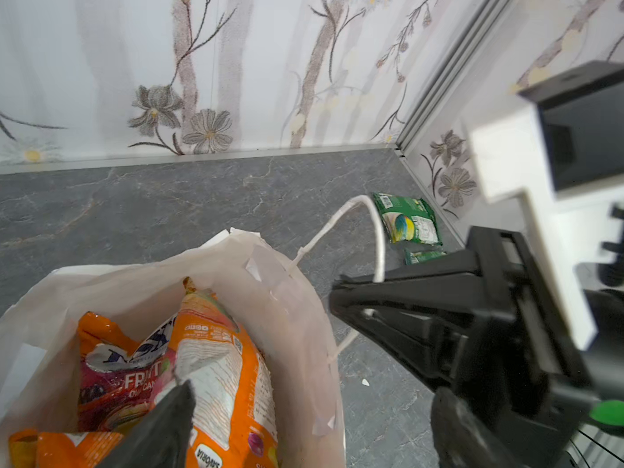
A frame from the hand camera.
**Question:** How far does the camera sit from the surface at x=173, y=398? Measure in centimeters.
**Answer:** 8.4 centimeters

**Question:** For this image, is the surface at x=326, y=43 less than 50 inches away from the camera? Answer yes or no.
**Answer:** yes

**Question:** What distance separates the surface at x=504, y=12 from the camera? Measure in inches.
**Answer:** 25.9 inches

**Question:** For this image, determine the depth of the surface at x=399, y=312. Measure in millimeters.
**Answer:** 157 millimeters

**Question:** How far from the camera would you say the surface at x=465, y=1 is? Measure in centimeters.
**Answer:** 65.8 centimeters

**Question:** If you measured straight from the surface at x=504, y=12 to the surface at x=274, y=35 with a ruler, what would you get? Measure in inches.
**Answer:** 20.9 inches

